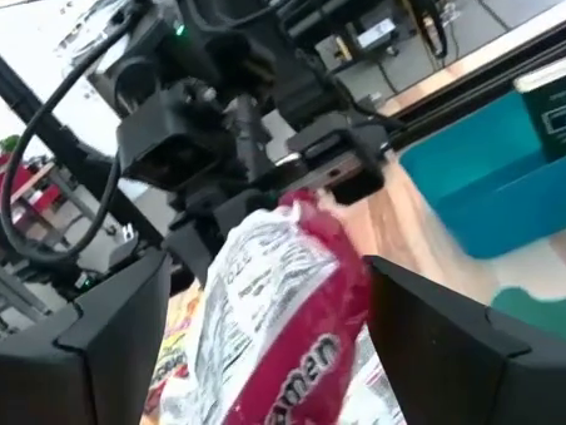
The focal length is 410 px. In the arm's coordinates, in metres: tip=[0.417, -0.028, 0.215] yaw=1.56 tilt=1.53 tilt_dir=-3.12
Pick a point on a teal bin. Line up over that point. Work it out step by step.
Teal bin: at (505, 197)
Where the gripper would land: below the picture
Error right in the picture ~ 0.128 m
Error up in the picture ~ 0.191 m
Picture right, in the arm's axes = (cos(yaw), sin(yaw)) = (cos(1.56), sin(1.56)) = (0.011, 1.000)
Picture up, in the arm's axes = (-sin(yaw), cos(yaw)) = (-1.000, 0.011)
Move = error right * picture right + error up * picture up = 0.128 * (0.011, 1.000) + 0.191 * (-1.000, 0.011) = (-0.190, 0.130) m
New position = tip + move = (0.417, -0.028) + (-0.190, 0.130) = (0.227, 0.102) m
Length of the move = sqrt((-0.190)**2 + 0.130**2) = 0.230 m
Lined up before moving (within 0.02 m)? 0.230 >= 0.02, so no
